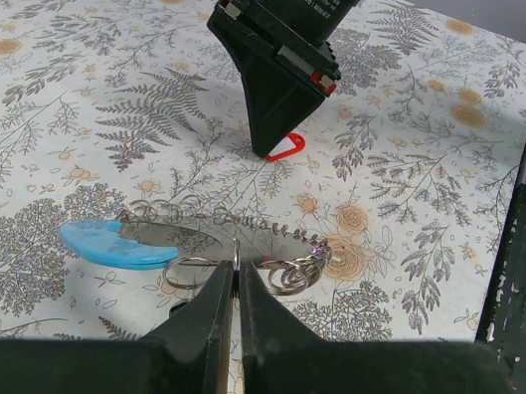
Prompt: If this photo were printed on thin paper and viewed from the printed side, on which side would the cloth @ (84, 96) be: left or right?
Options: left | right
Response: left

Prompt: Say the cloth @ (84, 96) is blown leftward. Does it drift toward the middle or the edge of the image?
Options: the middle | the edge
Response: the edge

